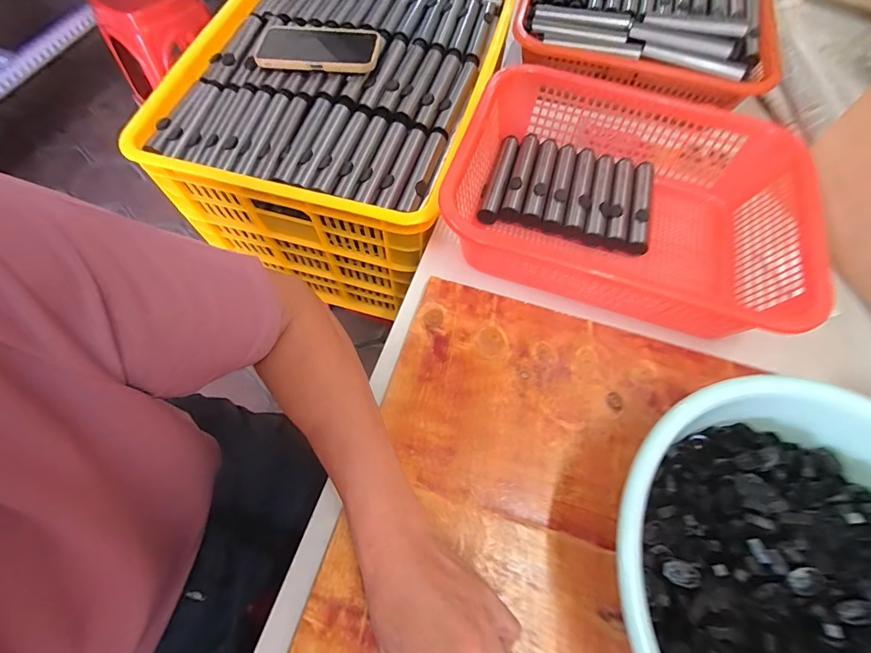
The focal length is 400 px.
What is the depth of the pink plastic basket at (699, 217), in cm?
48.5
